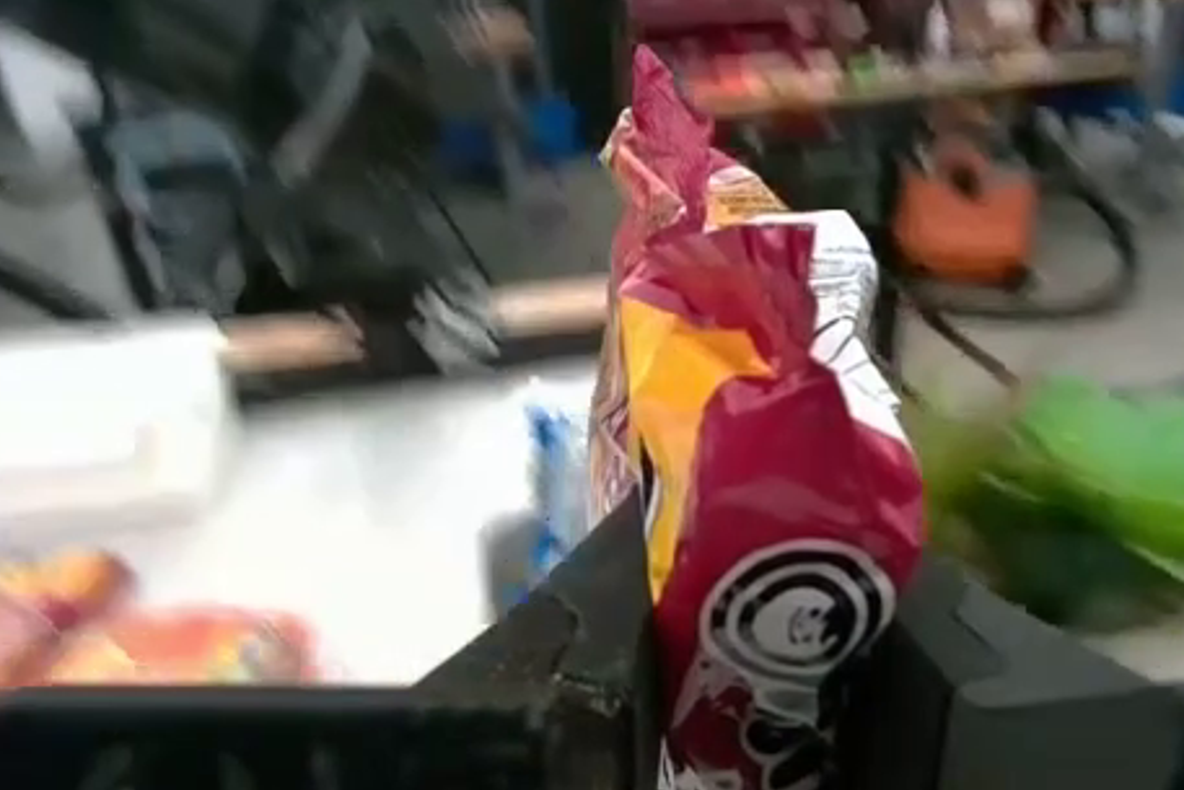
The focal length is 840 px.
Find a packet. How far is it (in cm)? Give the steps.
Pixel: (180, 646)
Endpoints: (68, 647), (309, 647)
Size in the image = 309 - 68 = 241 px
Actual size ≈ 11.6 cm
Distance from the camera = focal length · actual size / size in the image = 840 · 11.6 / 241 = 40.4 cm
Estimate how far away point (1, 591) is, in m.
0.439
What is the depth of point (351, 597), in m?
0.475
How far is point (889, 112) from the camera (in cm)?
309.4
